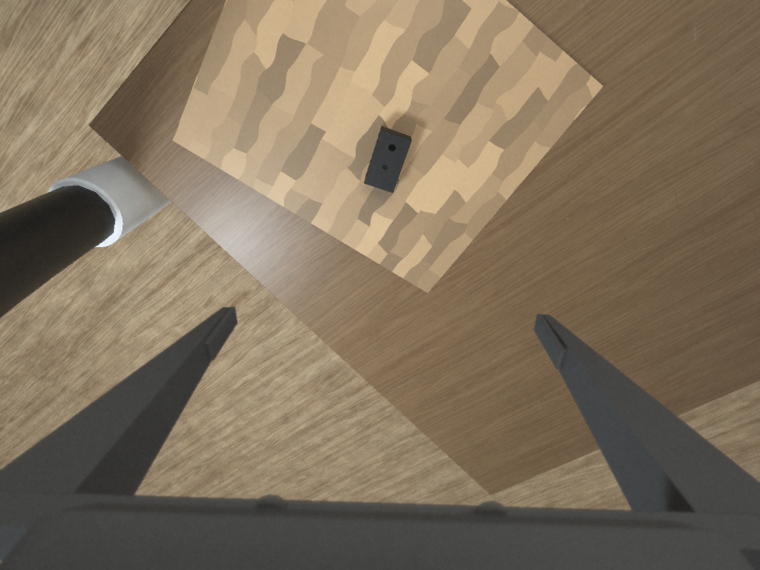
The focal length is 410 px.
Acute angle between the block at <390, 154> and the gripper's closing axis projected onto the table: 72 degrees
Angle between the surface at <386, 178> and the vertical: 90 degrees
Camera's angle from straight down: 30 degrees
